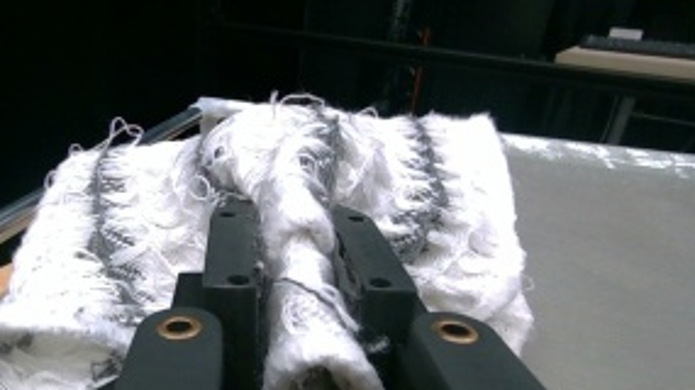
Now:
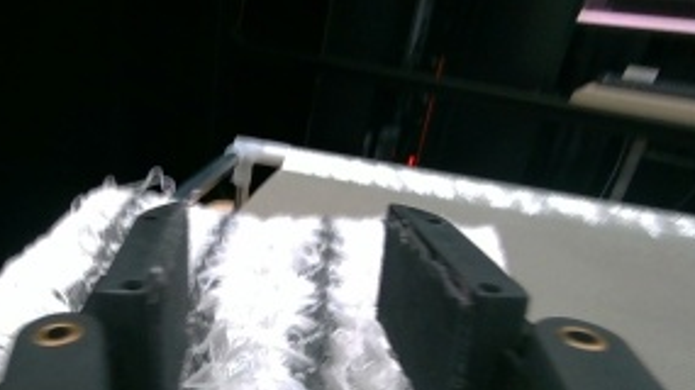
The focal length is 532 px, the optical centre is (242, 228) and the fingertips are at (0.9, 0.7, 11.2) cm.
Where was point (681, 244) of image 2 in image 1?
[636, 174]
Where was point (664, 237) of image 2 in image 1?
[620, 167]
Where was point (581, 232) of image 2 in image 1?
[536, 165]
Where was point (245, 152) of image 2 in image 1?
[207, 108]
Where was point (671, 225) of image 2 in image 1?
[629, 156]
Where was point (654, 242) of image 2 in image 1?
[609, 172]
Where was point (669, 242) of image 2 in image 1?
[623, 171]
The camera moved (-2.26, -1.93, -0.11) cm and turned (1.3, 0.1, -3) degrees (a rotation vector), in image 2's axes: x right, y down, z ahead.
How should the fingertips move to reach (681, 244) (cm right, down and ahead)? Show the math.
Match in image 1: (636, 174)
Lens distortion: small
Without the rotation = (636, 174) rotated by (-1.3, -0.1, 3) degrees = (636, 207)
Disparity in x = 636 - 681 = -45 px
Pixels from centre = 636 - 242 = 394 px
Depth = (focal length · move right - pixels from centre · move ahead) / disparity = (532 · (-2.26) - 394 · (-0.11)) / (-45) = (-1202.32 - (-43.34)) / (-45) = -1158.98 / (-45) = 25.8 cm
Right of the camera ≈ 21.5 cm
Down from the camera ≈ 0.8 cm
Offset = (right, down, depth) - fingertips = (21.5, 0.8, 25.8) - (0.9, 0.7, 11.2) = (20.6, 0.1, 14.6) cm
Between the fingers? no
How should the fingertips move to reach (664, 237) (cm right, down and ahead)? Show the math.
Match in image 1: (620, 167)
Lens distortion: small
Without the rotation = (620, 167) rotated by (-1.3, -0.1, 3) degrees = (620, 199)
Disparity in x = 620 - 664 = -44 px
Pixels from centre = 620 - 242 = 378 px
Depth = (focal length · move right - pixels from centre · move ahead) / disparity = (532 · (-2.26) - 378 · (-0.11)) / (-44) = (-1202.32 - (-41.58)) / (-44) = -1160.74 / (-44) = 26.4 cm
Right of the camera ≈ 21.2 cm
Down from the camera ≈ 0.4 cm
Offset = (right, down, depth) - fingertips = (21.2, 0.4, 26.4) - (0.9, 0.7, 11.2) = (20.3, -0.3, 15.2) cm
Between the fingers? no
